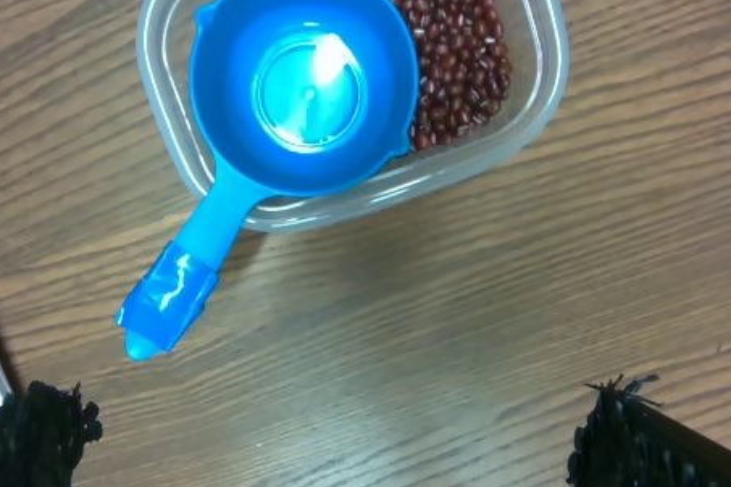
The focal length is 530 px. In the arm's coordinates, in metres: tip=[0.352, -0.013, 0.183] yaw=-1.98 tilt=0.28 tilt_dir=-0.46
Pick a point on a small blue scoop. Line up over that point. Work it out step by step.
Small blue scoop: at (304, 55)
Spot straight below the gripper: (334, 239)
Gap right in the image ≈ -0.013 m
Gap up in the image ≈ 0.087 m
Image right, in the arm's axes = (cos(yaw), sin(yaw)) = (cos(-1.98), sin(-1.98)) = (-0.398, -0.917)
Image up, in the arm's axes = (-sin(yaw), cos(yaw)) = (0.917, -0.398)
Move = gap right · image right + gap up · image up = -0.013 · (-0.398, -0.917) + 0.087 · (0.917, -0.398) = (0.085, -0.023) m
Target = tip + move = (0.352, -0.013) + (0.085, -0.023) = (0.437, -0.036) m
Length of the move = √(0.085² + (-0.023)²) = 0.088 m
Lined up already (within 0.02 m)? 0.088 ≥ 0.02, so no
